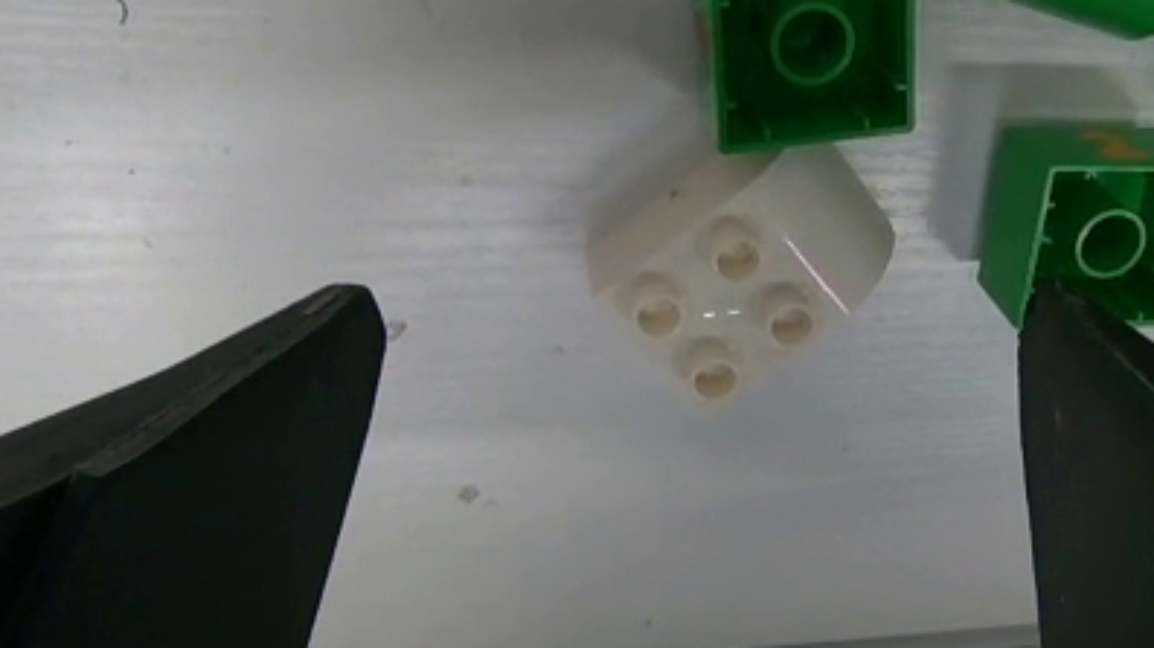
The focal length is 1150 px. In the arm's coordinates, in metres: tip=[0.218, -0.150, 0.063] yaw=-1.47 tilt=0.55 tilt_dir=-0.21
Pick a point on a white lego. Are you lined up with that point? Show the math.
White lego: pixel (754, 254)
Spot straight below the gripper: (614, 177)
Offset right in the picture ≈ 0.020 m
Offset up in the picture ≈ -0.008 m
Picture right, in the arm's axes = (cos(yaw), sin(yaw)) = (cos(-1.47), sin(-1.47)) = (0.101, -0.995)
Picture up, in the arm's axes = (-sin(yaw), cos(yaw)) = (0.995, 0.101)
Move = offset right × picture right + offset up × picture up = 0.020 × (0.101, -0.995) + (-0.008) × (0.995, 0.101) = (-0.006, -0.021) m
Target = tip + move = (0.218, -0.150) + (-0.006, -0.021) = (0.212, -0.171) m
Distance to move = √((-0.006)² + (-0.021)²) = 0.022 m
Lined up (within 0.02 m)? 0.022 ≥ 0.02, so no
